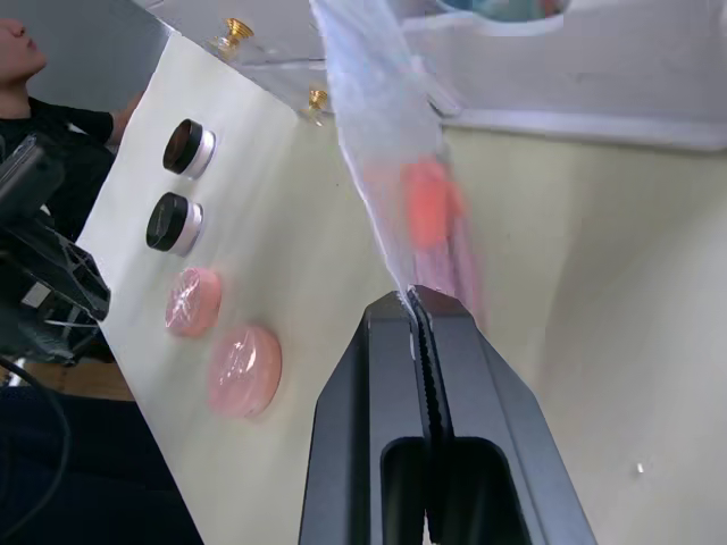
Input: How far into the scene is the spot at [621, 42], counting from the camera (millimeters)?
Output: ~118 millimeters.
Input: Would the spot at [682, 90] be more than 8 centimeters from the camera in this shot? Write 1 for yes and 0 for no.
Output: 1
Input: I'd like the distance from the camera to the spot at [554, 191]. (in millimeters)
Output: ~175 millimeters.
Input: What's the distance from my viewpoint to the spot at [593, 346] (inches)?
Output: ~5.8 inches.
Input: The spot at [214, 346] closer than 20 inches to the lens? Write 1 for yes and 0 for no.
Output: 1
